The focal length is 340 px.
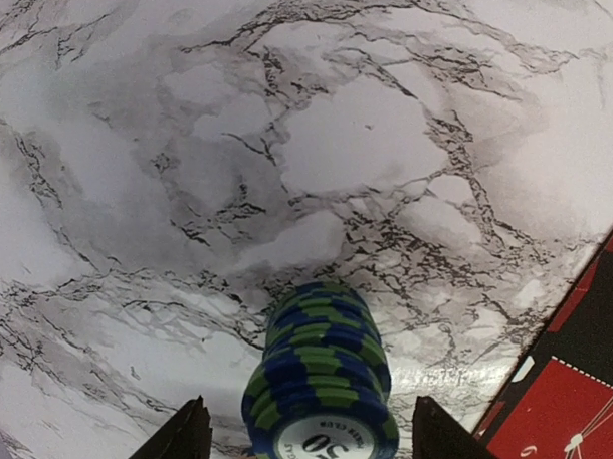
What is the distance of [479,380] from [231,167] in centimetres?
14.3

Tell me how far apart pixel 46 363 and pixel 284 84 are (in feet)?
0.62

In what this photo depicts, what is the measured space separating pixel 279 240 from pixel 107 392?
127 mm

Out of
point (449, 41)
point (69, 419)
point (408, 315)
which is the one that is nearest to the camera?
point (449, 41)

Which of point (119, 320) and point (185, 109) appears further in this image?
point (119, 320)

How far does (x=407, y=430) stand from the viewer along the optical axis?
0.14 m

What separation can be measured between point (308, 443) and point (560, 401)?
158 mm

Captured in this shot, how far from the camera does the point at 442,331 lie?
0.422 feet

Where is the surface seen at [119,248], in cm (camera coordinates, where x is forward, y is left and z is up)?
(12.4, 7.6, -0.7)

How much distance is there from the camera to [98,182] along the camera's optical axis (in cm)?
11.8

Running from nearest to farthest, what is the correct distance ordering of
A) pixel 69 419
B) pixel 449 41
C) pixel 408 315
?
pixel 449 41 < pixel 408 315 < pixel 69 419

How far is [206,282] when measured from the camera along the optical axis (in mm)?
126

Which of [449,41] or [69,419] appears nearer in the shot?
[449,41]

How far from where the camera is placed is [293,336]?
0.09 meters

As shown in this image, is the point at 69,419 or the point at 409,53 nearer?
the point at 409,53

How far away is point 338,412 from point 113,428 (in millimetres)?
157

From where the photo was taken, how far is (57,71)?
107 millimetres

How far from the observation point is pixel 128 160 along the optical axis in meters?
0.12

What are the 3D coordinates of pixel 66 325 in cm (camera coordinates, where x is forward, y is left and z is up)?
(13.4, 11.8, -4.7)

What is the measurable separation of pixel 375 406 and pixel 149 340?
0.10 m

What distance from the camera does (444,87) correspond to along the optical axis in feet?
0.35

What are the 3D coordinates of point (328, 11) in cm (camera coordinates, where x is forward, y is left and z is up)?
(10.2, -0.7, 7.6)

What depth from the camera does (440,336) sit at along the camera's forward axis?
129 mm
